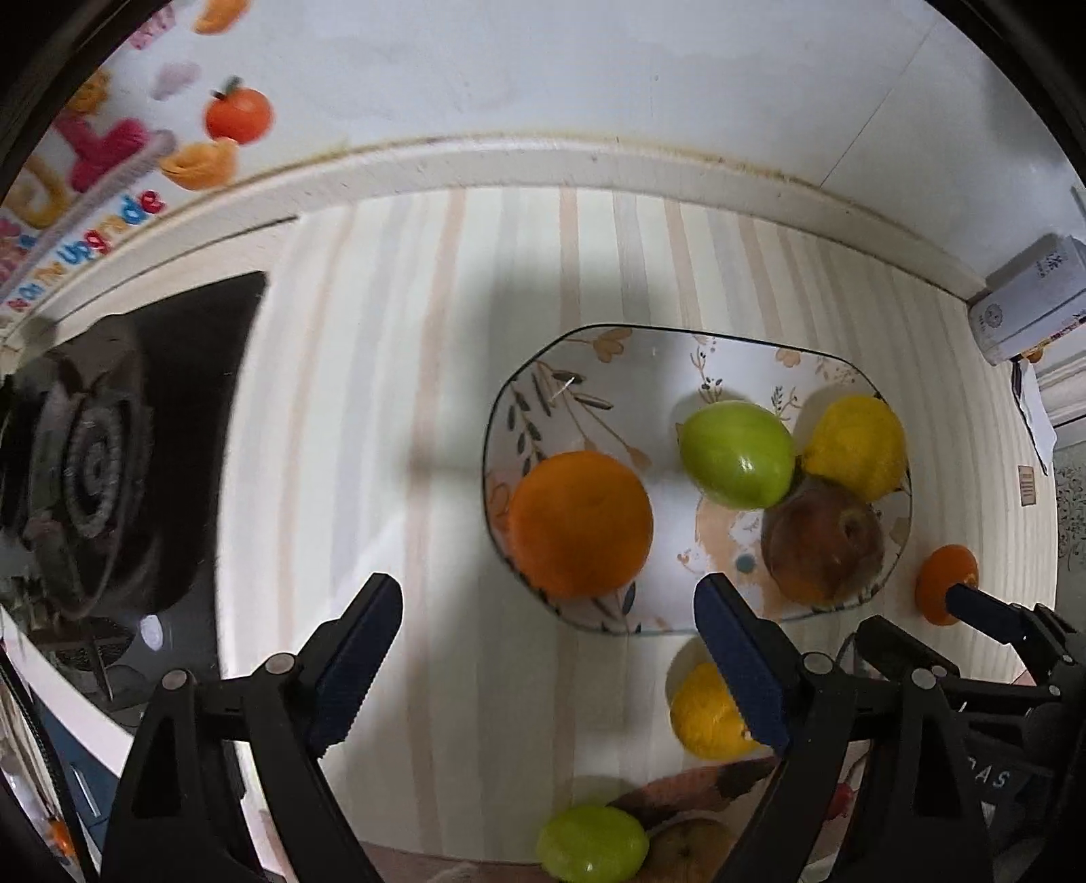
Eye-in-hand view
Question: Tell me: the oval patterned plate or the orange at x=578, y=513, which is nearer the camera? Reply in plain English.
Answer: The orange, I think.

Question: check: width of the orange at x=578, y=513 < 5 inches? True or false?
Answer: true

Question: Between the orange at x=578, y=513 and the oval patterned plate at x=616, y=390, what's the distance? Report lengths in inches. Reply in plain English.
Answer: Around 3.6 inches.

